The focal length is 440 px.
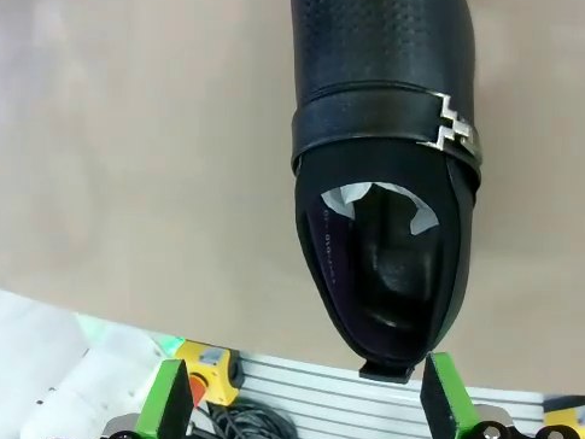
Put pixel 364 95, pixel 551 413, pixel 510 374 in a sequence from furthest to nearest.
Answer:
pixel 551 413, pixel 510 374, pixel 364 95

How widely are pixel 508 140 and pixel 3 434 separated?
197.2cm

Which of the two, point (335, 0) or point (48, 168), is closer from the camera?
point (335, 0)

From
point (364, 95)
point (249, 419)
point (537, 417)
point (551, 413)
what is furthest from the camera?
point (249, 419)

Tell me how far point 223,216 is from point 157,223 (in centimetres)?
6.6

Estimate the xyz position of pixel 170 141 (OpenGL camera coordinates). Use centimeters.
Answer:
(-8.8, 5.7, -30.6)

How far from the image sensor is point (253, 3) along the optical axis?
0.793 ft

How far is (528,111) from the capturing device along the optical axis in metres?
0.212

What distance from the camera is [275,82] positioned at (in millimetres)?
260

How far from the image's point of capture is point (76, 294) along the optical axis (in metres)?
0.435

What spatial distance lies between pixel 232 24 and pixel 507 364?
0.301m

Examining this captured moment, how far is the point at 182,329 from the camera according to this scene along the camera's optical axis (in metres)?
0.389

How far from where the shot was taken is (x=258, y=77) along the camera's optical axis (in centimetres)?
26.2

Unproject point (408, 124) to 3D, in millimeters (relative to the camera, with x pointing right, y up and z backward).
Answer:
(43, 36, -158)

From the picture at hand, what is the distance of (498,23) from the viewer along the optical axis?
0.199 m

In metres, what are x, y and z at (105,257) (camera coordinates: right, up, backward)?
(-0.176, -0.034, -0.387)

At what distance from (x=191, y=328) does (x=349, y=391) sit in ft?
0.857

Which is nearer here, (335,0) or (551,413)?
(335,0)

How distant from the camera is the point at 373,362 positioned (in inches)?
7.75

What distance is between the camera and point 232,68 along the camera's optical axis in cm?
26.5

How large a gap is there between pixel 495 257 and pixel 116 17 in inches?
12.09

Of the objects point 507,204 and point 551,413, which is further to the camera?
point 551,413

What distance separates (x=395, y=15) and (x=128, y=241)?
29.3 centimetres
